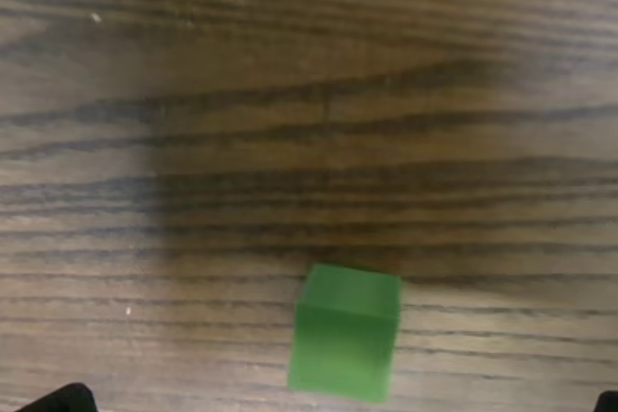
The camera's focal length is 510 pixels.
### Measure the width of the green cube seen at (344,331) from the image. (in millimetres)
24 mm

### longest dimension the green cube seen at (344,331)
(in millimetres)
34 mm

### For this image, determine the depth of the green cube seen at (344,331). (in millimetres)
120 mm

